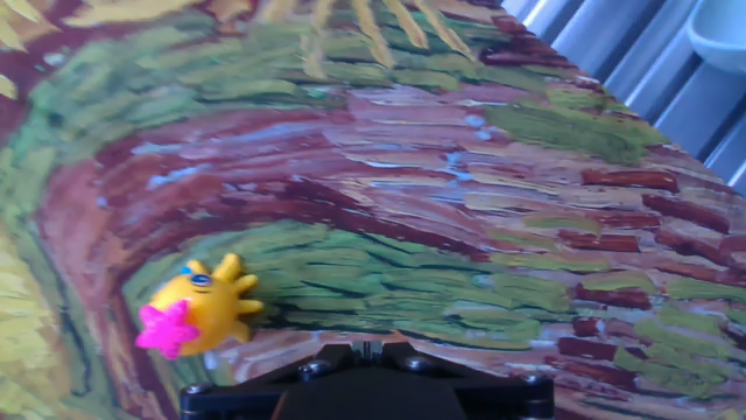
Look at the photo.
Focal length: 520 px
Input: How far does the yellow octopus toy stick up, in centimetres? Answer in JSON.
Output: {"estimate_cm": 6.6}
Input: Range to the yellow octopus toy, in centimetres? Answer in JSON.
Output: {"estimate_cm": 27.7}
